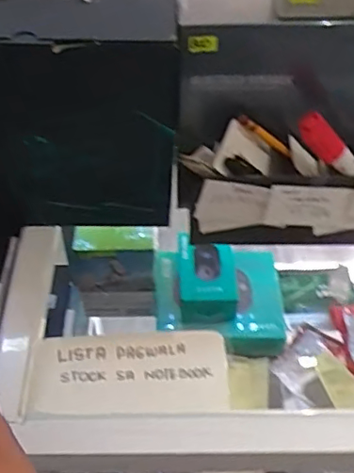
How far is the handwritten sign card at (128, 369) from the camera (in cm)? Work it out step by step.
Edges: (30, 376), (228, 371)
Physical span ≈ 16.9 cm
Apparent span = √((228 − 30)² + (376 − 371)²) = 198 px
Focal length ≈ 580 px
Distance = focal length × physical span / apparent span = 580 × 16.9 / 198 = 49.5 cm
